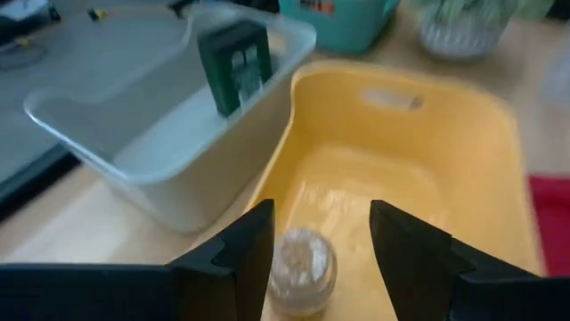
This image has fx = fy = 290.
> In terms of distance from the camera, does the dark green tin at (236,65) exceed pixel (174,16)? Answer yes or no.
No.
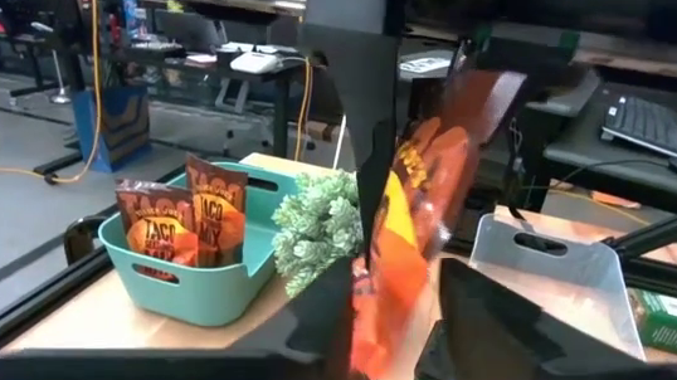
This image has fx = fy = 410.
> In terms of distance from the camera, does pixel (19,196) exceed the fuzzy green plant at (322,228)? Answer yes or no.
Yes.
